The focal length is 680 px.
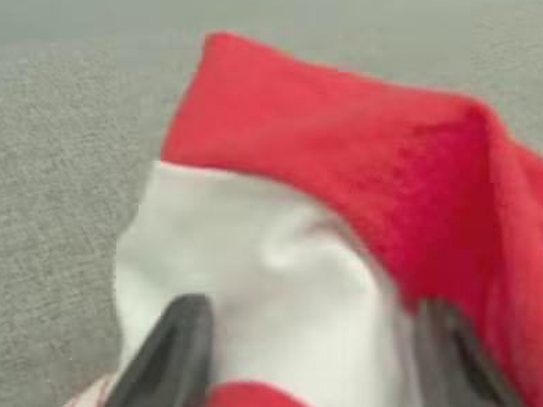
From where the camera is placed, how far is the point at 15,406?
0.516 feet

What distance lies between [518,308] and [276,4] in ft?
2.22

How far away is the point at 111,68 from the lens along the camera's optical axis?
0.948 feet

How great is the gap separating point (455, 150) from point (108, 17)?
59.5 cm

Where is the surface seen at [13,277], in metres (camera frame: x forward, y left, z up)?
(0.187, 0.070, -0.020)

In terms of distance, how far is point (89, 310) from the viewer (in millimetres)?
182

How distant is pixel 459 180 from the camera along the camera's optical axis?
0.330 feet

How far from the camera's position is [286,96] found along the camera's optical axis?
0.12m

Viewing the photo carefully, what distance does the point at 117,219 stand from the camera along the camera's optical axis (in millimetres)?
210

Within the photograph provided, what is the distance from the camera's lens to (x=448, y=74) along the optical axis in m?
0.32

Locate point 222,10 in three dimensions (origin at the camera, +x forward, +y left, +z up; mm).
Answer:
(700, 47, 190)

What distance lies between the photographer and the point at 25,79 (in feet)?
0.90

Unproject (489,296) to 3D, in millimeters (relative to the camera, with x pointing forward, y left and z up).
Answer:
(93, -31, -13)

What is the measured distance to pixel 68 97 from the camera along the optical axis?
264 millimetres
